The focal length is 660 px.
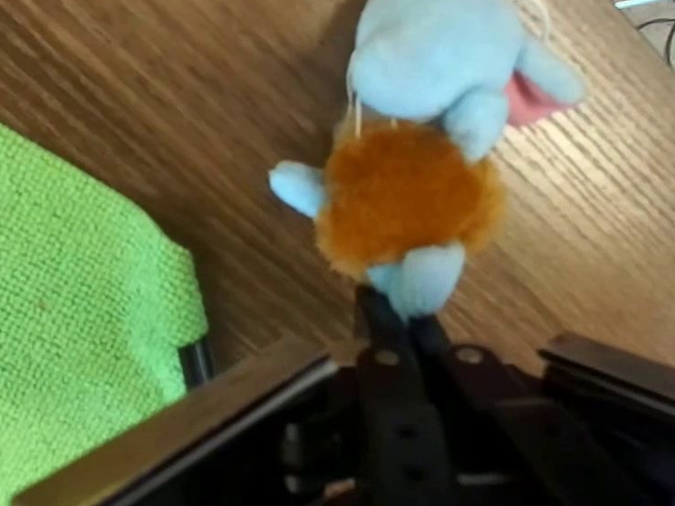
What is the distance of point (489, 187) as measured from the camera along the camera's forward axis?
0.151 meters

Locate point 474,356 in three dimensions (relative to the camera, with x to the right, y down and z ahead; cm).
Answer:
(2.7, 2.1, 13.5)

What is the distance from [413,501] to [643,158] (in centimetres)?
14.6

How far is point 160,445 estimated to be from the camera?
0.311 ft

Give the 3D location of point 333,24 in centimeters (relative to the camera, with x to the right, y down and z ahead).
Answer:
(-0.1, -5.9, 17.4)

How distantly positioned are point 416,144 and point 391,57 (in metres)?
0.020

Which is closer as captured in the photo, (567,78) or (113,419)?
(567,78)

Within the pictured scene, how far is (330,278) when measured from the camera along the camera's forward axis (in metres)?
0.191

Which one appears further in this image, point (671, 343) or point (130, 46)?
point (671, 343)

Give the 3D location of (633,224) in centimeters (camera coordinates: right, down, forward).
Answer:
(8.6, -0.8, 20.2)

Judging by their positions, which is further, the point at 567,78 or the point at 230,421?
the point at 567,78

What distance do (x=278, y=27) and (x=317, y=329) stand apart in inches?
3.33

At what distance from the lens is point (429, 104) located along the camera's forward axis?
150 mm

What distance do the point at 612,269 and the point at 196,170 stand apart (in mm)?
126

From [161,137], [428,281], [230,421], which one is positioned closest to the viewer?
[230,421]

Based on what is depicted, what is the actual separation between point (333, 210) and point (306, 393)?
52mm

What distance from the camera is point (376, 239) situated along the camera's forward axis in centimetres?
15.1

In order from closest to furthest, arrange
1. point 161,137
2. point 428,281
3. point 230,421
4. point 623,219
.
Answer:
point 230,421 → point 428,281 → point 161,137 → point 623,219

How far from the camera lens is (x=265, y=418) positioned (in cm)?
10.5

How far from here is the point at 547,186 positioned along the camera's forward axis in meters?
0.195

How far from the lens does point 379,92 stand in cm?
14.9

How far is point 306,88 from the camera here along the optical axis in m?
0.176

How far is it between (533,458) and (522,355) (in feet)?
0.371
